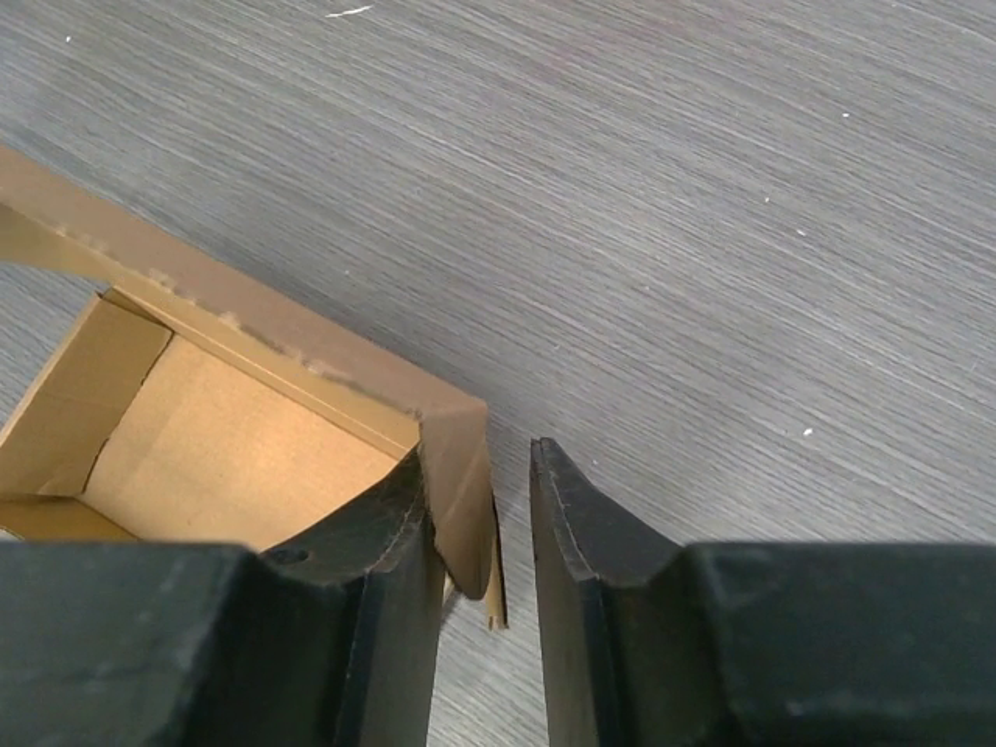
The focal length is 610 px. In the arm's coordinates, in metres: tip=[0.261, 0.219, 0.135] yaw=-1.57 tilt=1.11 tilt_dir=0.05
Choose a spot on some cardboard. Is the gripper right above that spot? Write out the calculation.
Cardboard: pixel (203, 408)
Spot straight below the gripper: (522, 478)
Offset right in the picture: about -0.149 m
Offset up in the picture: about 0.032 m
Picture right, in the arm's axes = (cos(yaw), sin(yaw)) = (cos(-1.57), sin(-1.57)) = (0.001, -1.000)
Picture up, in the arm's axes = (-sin(yaw), cos(yaw)) = (1.000, 0.001)
Move = offset right * picture right + offset up * picture up = -0.149 * (0.001, -1.000) + 0.032 * (1.000, 0.001) = (0.032, 0.149) m
Goal = tip + move = (0.261, 0.219) + (0.032, 0.149) = (0.293, 0.368) m
Length of the move = sqrt(0.032^2 + 0.149^2) = 0.152 m
Lined up (within 0.02 m)? 0.152 >= 0.02, so no
